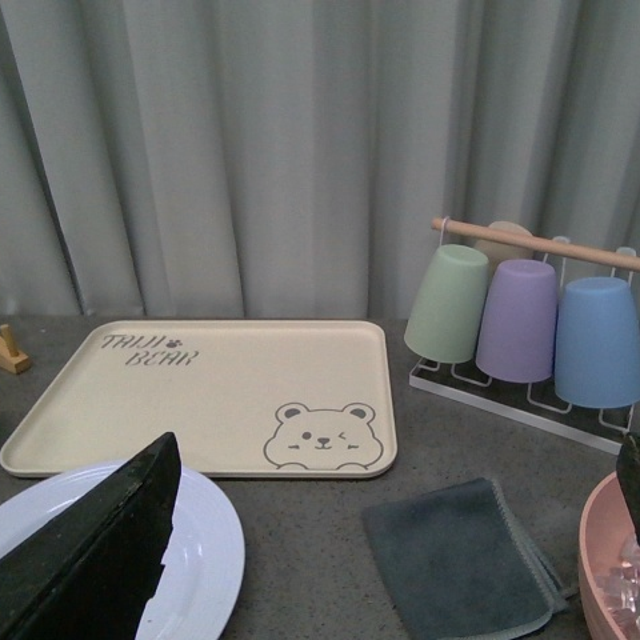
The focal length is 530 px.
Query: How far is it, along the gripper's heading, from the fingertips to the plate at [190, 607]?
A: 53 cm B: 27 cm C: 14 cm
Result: C
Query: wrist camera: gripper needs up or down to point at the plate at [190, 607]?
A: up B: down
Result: B
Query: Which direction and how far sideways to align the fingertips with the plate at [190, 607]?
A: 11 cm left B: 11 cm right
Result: A
